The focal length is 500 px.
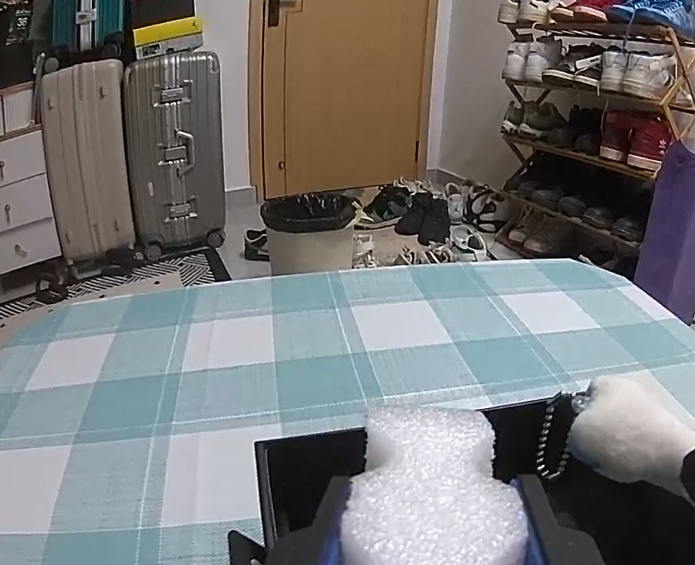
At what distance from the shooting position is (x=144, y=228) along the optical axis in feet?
5.763

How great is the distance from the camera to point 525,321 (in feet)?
1.429

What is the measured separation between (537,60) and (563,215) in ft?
1.744

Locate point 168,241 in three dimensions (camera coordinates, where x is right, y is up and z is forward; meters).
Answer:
(-0.671, 0.169, 1.782)

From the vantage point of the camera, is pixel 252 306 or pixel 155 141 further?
pixel 155 141

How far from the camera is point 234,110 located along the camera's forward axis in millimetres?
2186

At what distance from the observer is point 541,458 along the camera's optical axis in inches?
9.11

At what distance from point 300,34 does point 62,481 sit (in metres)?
2.269

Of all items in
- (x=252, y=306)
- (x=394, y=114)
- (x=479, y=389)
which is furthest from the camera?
(x=394, y=114)

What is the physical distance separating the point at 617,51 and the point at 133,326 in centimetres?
140.9

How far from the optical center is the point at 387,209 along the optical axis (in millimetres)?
2005

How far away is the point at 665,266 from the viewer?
115.6cm

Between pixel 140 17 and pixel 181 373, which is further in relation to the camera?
pixel 140 17

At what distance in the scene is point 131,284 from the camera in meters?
1.604

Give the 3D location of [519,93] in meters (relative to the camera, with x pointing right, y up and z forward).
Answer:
(0.603, 0.723, 1.691)

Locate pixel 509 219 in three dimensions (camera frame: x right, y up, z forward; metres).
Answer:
(0.629, 0.262, 1.890)

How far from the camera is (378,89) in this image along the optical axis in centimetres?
240.0

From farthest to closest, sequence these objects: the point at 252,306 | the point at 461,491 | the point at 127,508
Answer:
1. the point at 252,306
2. the point at 127,508
3. the point at 461,491

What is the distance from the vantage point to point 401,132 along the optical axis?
100.36 inches

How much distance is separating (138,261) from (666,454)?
6.023 feet

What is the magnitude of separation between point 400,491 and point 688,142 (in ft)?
5.305

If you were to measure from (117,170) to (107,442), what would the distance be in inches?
61.83

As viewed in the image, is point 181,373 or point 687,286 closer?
point 181,373
